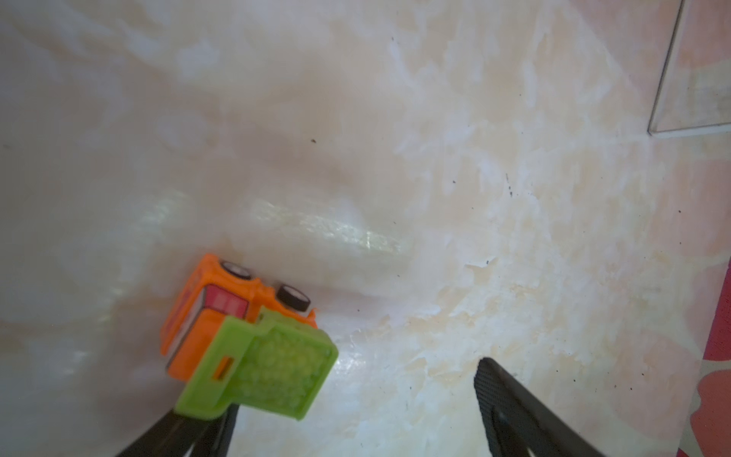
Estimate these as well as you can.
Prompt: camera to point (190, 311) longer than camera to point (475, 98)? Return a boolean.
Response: false

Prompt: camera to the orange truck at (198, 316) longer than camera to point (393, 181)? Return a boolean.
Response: false

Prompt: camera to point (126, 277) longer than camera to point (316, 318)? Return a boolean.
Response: false

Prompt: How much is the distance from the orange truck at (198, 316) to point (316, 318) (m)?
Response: 0.052

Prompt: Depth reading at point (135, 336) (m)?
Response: 0.083

